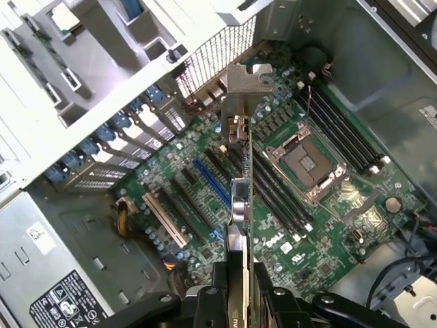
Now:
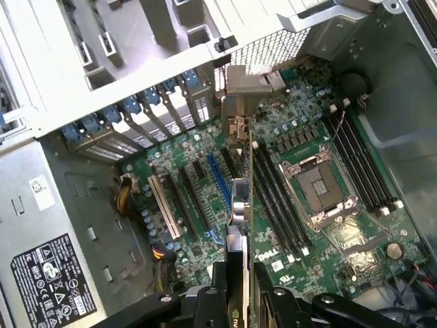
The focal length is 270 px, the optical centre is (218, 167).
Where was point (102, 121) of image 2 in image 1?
[81, 156]
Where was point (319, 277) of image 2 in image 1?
[329, 248]
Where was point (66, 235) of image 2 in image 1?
[74, 271]
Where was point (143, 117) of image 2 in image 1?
[120, 142]
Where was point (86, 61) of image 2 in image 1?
[55, 101]
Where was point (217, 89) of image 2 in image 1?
[185, 96]
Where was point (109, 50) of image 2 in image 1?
[75, 85]
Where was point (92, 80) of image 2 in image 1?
[65, 117]
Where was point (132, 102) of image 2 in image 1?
[104, 131]
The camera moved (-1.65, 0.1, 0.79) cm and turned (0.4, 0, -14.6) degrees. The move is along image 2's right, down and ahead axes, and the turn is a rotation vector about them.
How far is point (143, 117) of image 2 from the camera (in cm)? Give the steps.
Same point in image 1: (120, 142)
Lens distortion: small
Without the rotation = (120, 142) rotated by (-0.4, 0, 14.6) degrees = (129, 120)
Parallax in x = 129 - 143 = -14 px
Pixels from centre = 129 - 218 = -89 px
Depth = (focal length × move right - pixels from centre × move ahead) / parallax = (270 × (-1.65) - (-89) × 0.79) / (-14) = (-445.5 - (-70.31)) / (-14) = -375.19 / (-14) = 26.8 cm
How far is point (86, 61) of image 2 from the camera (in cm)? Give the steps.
Same point in image 1: (55, 101)
Lens distortion: small
Without the rotation = (55, 101) rotated by (-0.4, 0, 14.6) degrees = (77, 64)
Parallax in x = 77 - 86 = -9 px, too small to triangulate
Depth by eye ≈ 37.9 cm
